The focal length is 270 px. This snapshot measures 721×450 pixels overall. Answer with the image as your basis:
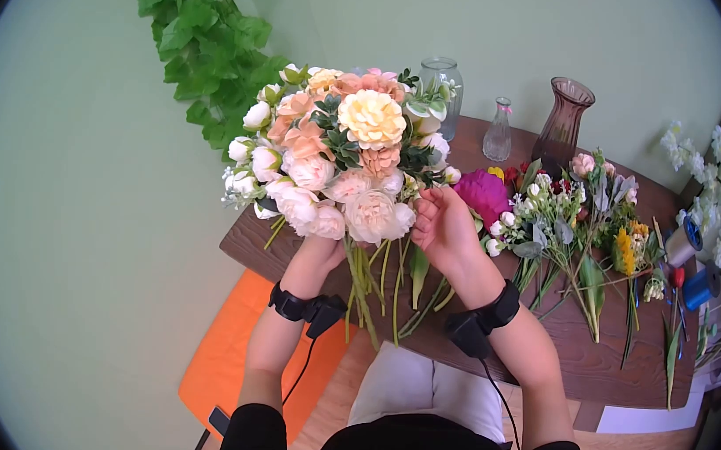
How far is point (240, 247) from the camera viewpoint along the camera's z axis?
1.841ft

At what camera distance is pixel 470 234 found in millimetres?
265

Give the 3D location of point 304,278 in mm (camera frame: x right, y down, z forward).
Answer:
(-66, 63, 309)

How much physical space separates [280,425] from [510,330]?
0.303 meters

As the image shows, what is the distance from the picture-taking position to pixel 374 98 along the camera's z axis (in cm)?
16.0

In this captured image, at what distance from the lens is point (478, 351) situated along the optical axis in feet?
0.896

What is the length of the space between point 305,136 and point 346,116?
39mm

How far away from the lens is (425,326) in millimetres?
393

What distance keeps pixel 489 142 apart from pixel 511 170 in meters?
0.084

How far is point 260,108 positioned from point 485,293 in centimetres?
29.1

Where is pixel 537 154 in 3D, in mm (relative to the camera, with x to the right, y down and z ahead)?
(395, -156, 495)

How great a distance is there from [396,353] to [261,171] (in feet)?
1.650

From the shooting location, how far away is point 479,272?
10.11 inches

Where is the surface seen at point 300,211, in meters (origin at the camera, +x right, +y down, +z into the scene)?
(-0.044, -0.010, 0.196)

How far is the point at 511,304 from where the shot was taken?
0.826 ft

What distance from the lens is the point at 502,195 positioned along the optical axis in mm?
414

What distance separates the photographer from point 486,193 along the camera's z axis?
1.356ft

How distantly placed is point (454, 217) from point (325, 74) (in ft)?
0.652
